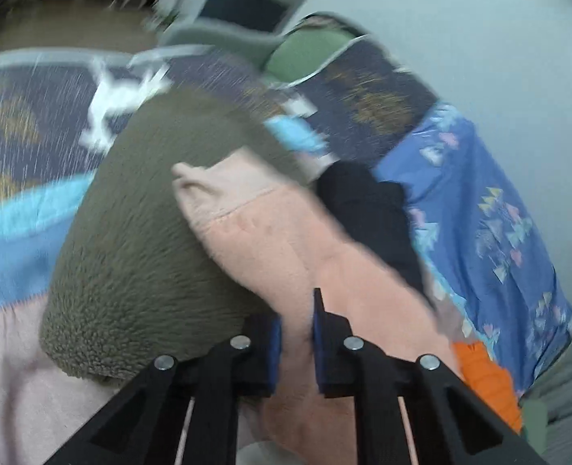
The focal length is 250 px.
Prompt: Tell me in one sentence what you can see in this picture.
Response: I can see a pink piece of fabric at my gripper's fingers, in front of a grey-green cushion and a pile of patterned cloth.

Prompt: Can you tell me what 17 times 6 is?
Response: It's 102

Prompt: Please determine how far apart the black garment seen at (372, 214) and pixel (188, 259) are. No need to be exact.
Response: 7 in

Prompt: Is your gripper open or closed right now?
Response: Slightly open

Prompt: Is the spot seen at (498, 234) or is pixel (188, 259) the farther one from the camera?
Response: The spot seen at (498, 234), it's more distant.

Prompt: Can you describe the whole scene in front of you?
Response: My black gripper fingers are at the bottom, with soft pink fabric running up from them beside a grey-green cushion. Around these are dark blue cloth with white figures, brighter blue patterned cloth, and bits of black and orange material. The background is blurry, with a plain pale surface at the upper right.

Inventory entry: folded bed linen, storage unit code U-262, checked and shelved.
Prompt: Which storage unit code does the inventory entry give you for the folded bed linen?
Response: The storage unit code for the folded bed linen is U-262.

